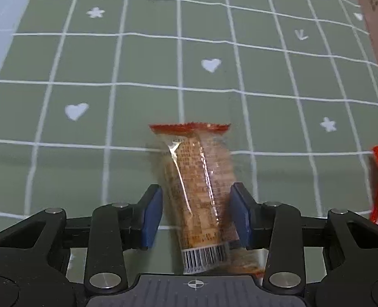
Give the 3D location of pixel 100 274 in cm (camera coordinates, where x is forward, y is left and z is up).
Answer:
(6.6, 2.1, -2.9)

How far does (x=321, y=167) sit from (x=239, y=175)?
67 millimetres

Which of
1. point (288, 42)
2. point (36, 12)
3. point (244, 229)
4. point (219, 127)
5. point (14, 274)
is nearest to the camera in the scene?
point (14, 274)

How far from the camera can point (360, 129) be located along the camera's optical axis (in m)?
0.23

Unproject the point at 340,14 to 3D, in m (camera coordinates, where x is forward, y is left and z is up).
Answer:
(0.292, -0.175, 0.155)

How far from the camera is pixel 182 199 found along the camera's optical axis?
0.501ft

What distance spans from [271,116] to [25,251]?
19.4 centimetres

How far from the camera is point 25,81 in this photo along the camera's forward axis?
200 millimetres

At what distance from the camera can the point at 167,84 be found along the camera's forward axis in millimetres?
218

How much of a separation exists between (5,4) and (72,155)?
0.17 m

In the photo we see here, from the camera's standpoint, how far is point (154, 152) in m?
0.20

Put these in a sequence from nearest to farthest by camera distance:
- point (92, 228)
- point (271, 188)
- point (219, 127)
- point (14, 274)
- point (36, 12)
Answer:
1. point (14, 274)
2. point (92, 228)
3. point (219, 127)
4. point (271, 188)
5. point (36, 12)

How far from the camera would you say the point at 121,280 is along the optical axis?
2.58 inches

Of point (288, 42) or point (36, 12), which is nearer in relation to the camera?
point (36, 12)

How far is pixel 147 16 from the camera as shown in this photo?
24.2 centimetres

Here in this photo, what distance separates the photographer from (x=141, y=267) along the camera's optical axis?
0.551ft

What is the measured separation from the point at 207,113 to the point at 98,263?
0.16 m

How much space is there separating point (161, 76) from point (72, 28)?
0.09 m

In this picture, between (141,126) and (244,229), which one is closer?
(244,229)

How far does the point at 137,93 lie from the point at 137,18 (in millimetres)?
77

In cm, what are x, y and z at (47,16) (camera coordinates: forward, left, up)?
(22.6, 12.5, 11.6)

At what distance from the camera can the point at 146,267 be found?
0.17 meters

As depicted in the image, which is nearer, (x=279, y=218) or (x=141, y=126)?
(x=279, y=218)
